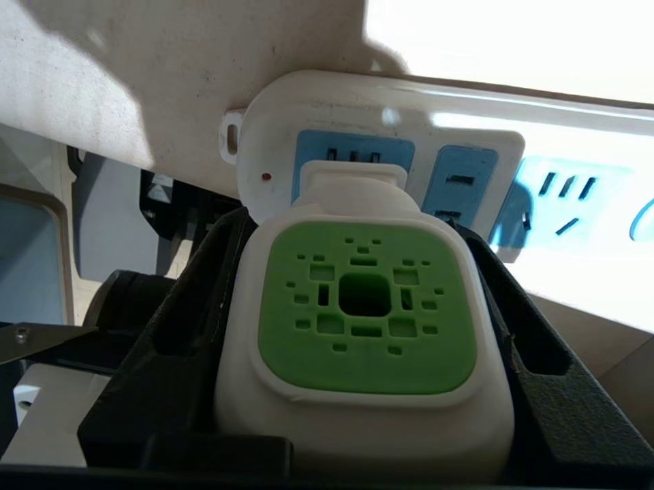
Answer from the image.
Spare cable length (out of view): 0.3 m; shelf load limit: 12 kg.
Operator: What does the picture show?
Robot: A gripper is holding a white and green device beside a white power strip with blue sockets.
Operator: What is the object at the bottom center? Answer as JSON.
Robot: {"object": "white rounded device with a green face"}
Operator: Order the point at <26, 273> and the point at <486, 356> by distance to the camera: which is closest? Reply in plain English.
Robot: The closer one is the point at <486, 356>.
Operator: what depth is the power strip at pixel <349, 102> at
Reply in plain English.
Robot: 14.3cm.
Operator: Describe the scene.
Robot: A black gripper holds a white, rounded device with a green face next to a white power strip with blue socket panels. The strip lies on a pale surface, with bright sunlight on the right and shadows across the rest. Some dark and grey objects are visible on the left.
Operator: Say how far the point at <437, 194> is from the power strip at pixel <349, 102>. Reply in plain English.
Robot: approx 4.5cm
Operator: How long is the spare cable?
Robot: 0.3 m
